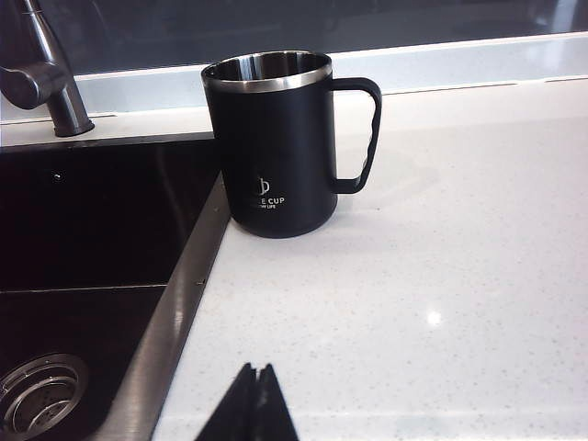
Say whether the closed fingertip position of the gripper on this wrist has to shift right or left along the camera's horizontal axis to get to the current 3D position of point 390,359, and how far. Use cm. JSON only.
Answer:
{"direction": "right", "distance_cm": 5.3}

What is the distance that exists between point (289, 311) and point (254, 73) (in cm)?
17.5

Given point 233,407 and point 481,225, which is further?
point 481,225

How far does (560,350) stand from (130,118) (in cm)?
55.3

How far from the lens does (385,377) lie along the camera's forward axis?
0.20 meters

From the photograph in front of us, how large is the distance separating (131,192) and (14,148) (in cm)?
18.5

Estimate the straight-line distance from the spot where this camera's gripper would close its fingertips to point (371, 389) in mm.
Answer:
110

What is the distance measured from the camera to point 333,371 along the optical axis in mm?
200

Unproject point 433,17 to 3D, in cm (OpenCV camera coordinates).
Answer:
(17.0, -25.6, 53.3)

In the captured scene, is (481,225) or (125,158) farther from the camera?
(125,158)

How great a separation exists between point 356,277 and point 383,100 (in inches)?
14.22

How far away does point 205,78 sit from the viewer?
0.830ft

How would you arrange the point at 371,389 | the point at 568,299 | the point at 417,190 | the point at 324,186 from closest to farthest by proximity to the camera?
the point at 371,389 → the point at 568,299 → the point at 324,186 → the point at 417,190

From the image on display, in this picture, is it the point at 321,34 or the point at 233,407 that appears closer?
the point at 233,407

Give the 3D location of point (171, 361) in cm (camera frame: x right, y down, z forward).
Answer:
(-6.4, 7.1, 20.9)

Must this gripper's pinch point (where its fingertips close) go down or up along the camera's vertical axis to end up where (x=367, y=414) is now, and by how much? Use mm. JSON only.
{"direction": "down", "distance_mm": 47}

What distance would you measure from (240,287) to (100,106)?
1.518ft

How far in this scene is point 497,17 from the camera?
531 mm

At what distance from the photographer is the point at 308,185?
0.912 ft

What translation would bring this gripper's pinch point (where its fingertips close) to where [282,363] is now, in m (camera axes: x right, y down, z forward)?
(0.001, 0.034, 0.110)

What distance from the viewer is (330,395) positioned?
18.9 centimetres

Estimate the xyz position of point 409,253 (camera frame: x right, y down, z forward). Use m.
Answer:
(0.072, 0.022, 0.272)

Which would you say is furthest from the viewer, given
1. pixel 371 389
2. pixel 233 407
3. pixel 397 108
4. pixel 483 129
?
pixel 397 108

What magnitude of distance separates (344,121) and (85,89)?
36.6 cm

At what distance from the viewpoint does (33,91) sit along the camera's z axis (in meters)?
0.46

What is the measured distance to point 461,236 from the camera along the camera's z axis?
28.2cm

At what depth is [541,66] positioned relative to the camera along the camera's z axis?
547 mm
